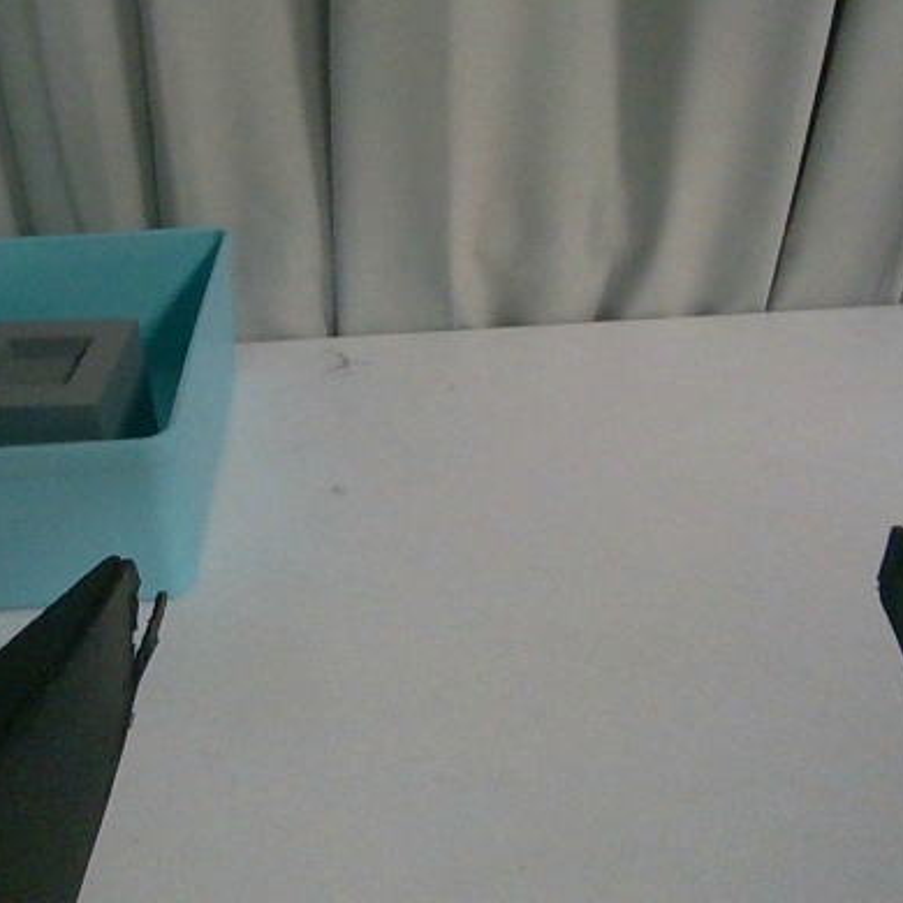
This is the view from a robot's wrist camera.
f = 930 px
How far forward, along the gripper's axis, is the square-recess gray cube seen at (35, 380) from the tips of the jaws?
Roughly 33.7 cm.

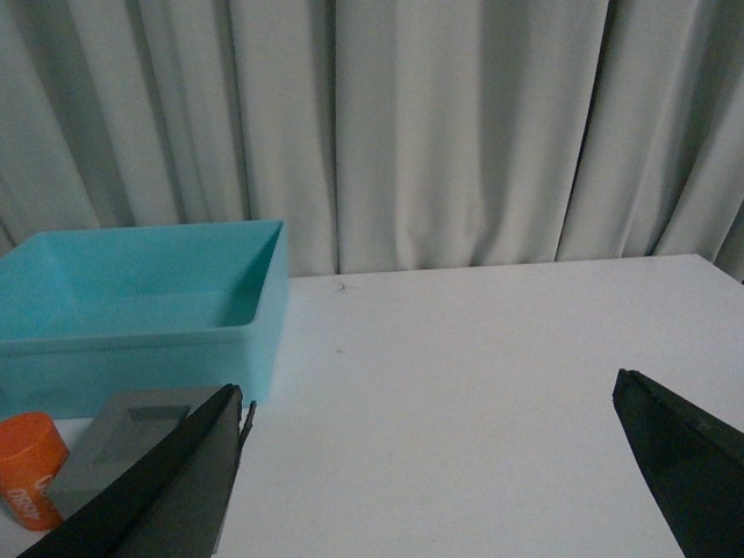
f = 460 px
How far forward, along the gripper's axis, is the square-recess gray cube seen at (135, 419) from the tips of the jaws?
Roughly 18.1 cm.

